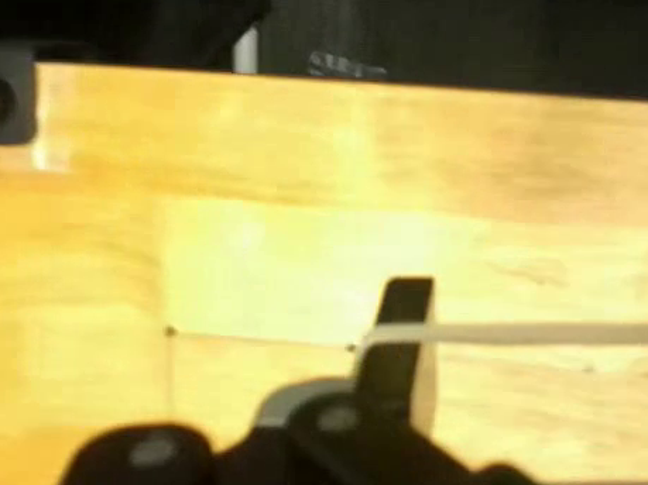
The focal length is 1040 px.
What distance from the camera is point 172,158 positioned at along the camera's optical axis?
1.958 feet

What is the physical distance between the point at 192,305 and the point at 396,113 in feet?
0.53

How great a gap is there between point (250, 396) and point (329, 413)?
0.50m

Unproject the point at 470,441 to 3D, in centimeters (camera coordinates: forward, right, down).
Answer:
(59.2, 8.4, 11.4)

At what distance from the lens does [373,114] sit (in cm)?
55.7

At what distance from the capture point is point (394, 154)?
1.832 feet

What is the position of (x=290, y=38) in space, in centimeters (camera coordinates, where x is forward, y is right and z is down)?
(154.5, -4.8, -30.1)

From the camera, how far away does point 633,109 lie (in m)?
0.52

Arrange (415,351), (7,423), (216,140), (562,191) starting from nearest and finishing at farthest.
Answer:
(415,351) → (562,191) → (216,140) → (7,423)

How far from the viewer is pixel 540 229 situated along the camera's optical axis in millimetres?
543

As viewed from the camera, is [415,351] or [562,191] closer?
[415,351]

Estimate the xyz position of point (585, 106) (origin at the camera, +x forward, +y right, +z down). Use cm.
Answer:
(52.3, 13.5, -7.1)

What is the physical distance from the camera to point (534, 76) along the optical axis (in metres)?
1.44

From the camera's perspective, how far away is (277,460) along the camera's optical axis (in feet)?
0.39

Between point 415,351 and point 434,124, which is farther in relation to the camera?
point 434,124

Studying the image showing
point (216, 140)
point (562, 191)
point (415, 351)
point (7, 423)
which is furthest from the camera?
point (7, 423)

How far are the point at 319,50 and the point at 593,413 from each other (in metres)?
1.05

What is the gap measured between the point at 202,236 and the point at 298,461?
1.614 feet

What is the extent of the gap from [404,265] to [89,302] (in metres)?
0.19

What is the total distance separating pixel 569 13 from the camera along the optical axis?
140.3 cm

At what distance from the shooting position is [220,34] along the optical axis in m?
1.52

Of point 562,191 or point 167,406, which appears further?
point 167,406

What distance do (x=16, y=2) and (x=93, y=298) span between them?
2.258 feet
